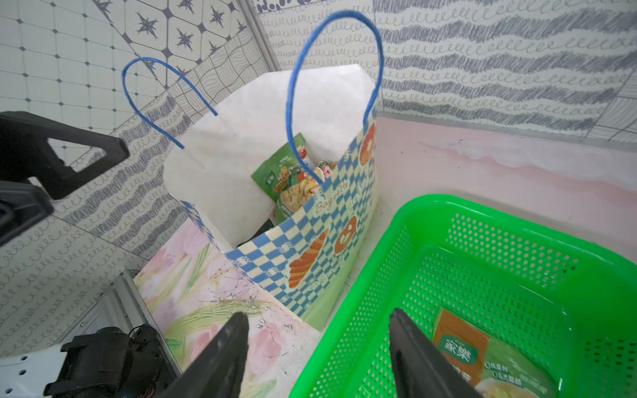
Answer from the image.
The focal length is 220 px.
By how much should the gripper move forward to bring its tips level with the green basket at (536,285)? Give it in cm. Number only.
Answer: 16.1
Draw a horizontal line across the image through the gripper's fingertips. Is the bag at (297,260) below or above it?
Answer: above
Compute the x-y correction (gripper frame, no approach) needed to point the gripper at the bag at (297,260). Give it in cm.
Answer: 1.9 left, 6.3 down
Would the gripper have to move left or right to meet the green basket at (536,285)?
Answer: right
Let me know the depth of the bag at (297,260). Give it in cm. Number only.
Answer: 21.8
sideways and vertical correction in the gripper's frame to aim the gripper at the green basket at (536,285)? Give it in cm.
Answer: 30.1 right, 15.2 down
